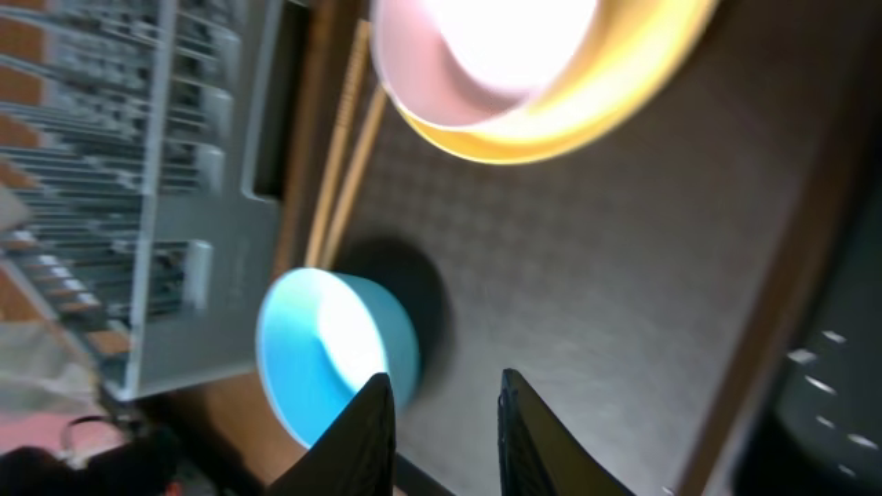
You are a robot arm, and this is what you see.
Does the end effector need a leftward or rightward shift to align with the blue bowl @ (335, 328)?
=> left
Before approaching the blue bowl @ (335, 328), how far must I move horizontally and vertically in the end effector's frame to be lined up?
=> left by 77 millimetres; down by 122 millimetres
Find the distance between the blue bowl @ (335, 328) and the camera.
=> about 332 millimetres
